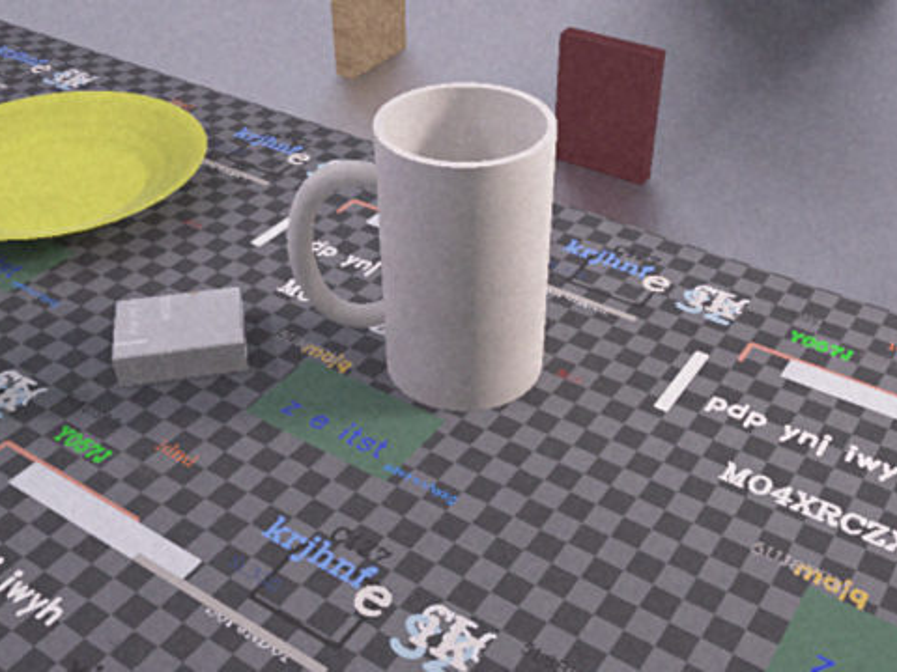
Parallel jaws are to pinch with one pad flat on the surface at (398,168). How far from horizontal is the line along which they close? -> 0°.
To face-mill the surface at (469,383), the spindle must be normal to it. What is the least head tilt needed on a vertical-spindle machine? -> 90°.
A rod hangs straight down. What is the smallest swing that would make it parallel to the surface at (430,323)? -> 0°.
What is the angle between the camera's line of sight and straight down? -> 52°.
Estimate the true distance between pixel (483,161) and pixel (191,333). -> 6 in.
